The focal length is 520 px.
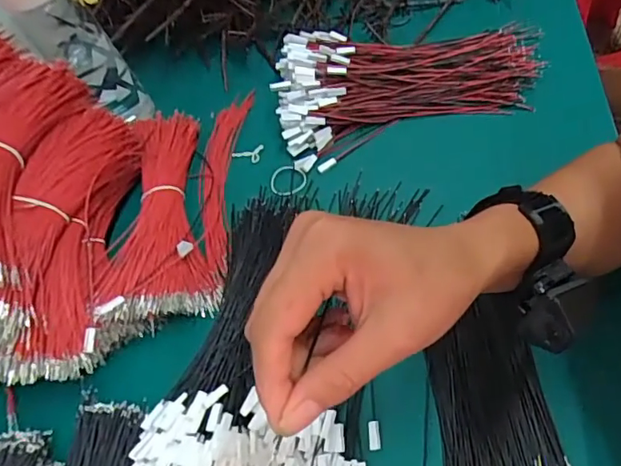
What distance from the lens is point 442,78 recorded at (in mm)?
530

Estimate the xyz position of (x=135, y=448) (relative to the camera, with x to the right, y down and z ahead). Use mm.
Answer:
(-117, 150, 392)

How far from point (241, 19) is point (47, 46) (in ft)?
0.624

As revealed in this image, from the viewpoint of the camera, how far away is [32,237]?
45.0cm

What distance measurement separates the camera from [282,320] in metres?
0.212

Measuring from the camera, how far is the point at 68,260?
18.39 inches

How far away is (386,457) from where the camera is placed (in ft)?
1.216

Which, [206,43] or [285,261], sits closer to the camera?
[285,261]

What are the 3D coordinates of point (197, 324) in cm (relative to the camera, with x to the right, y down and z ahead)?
(-9.6, 8.1, 49.2)

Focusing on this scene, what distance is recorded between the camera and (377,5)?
622 millimetres

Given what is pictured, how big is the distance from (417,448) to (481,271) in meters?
0.188

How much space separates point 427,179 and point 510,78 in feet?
0.475

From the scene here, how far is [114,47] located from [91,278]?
24.0 centimetres

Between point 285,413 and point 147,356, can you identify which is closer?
point 285,413

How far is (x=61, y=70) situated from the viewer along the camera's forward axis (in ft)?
1.672

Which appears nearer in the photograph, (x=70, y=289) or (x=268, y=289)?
(x=268, y=289)

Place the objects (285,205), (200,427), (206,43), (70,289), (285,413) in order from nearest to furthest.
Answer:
(285,413), (200,427), (70,289), (285,205), (206,43)

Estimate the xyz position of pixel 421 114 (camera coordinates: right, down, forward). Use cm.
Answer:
(11.8, -12.4, 53.3)

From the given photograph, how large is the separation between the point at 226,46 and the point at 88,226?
260mm

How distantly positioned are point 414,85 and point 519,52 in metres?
0.122

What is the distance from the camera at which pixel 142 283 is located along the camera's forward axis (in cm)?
45.7

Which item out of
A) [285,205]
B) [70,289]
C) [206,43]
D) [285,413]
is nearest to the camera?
[285,413]

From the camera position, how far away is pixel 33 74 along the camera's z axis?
0.506 metres
